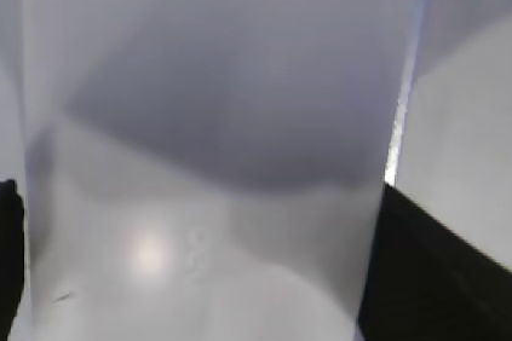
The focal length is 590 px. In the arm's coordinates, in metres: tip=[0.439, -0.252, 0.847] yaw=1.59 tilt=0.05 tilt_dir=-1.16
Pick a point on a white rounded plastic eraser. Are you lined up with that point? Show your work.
White rounded plastic eraser: pixel (210, 127)
Spot straight below the gripper: (182, 216)
Gap right in the picture ≈ 0.005 m
Gap up in the picture ≈ 0.028 m
Picture right, in the arm's axes = (cos(yaw), sin(yaw)) = (cos(1.59), sin(1.59)) = (-0.019, 1.000)
Picture up, in the arm's axes = (-sin(yaw), cos(yaw)) = (-1.000, -0.019)
Move = gap right × picture right + gap up × picture up = 0.005 × (-0.019, 1.000) + 0.028 × (-1.000, -0.019) = (-0.028, 0.004) m
Target = tip + move = (0.439, -0.252) + (-0.028, 0.004) = (0.411, -0.248) m
Distance to move = √((-0.028)² + 0.004²) = 0.028 m
Lined up (within 0.02 m)? 0.028 ≥ 0.02, so no
